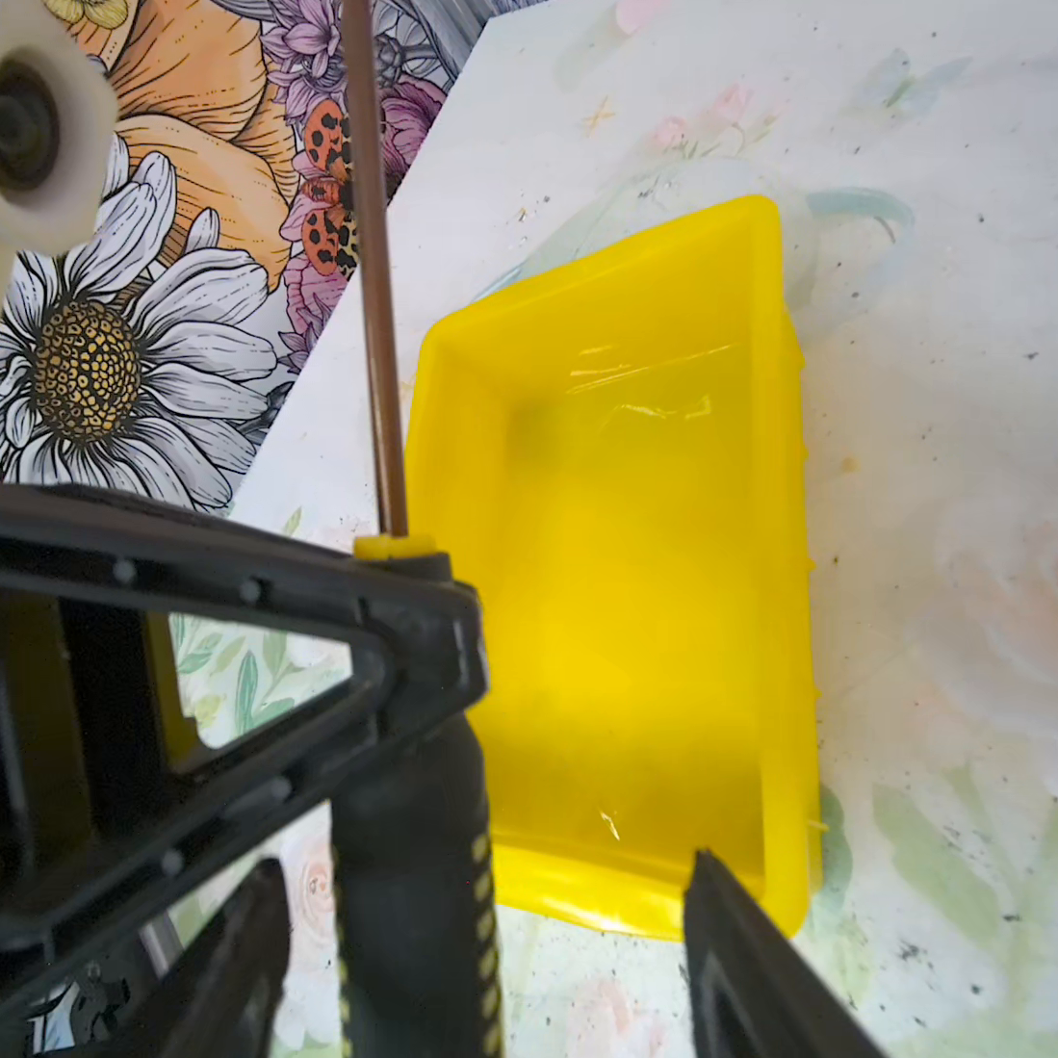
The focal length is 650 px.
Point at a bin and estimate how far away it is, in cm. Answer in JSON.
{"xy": [629, 510], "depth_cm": 31.5}
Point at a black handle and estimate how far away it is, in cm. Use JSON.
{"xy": [419, 862], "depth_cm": 9.5}
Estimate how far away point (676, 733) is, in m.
0.266
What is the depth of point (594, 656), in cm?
30.0
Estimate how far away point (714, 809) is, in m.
0.247
